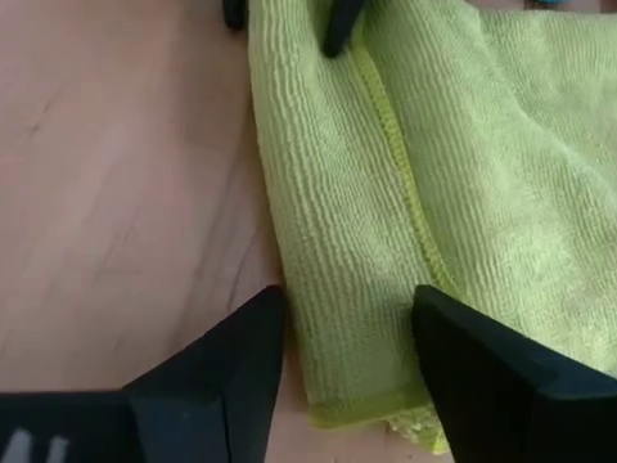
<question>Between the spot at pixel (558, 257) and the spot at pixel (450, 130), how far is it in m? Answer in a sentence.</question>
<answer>Between the spot at pixel (450, 130) and the spot at pixel (558, 257), the distance is 0.053 m.</answer>
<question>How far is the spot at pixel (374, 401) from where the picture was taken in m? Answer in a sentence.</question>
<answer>The spot at pixel (374, 401) has a depth from the camera of 0.104 m.</answer>
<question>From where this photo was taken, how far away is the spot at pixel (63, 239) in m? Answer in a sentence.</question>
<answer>Along the camera's viewing axis, the spot at pixel (63, 239) is 0.105 m out.</answer>
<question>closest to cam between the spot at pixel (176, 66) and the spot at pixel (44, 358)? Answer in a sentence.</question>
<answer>In the comparison between the spot at pixel (176, 66) and the spot at pixel (44, 358), the closer to the camera is the spot at pixel (44, 358).</answer>
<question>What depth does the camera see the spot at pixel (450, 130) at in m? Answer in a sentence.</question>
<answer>The photo places the spot at pixel (450, 130) at a depth of 0.128 m.</answer>
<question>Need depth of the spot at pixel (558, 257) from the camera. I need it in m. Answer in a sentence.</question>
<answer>The spot at pixel (558, 257) is at a depth of 0.132 m.</answer>
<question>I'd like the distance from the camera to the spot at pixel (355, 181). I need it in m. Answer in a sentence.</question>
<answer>From the viewpoint of this photo, the spot at pixel (355, 181) is 0.122 m away.</answer>
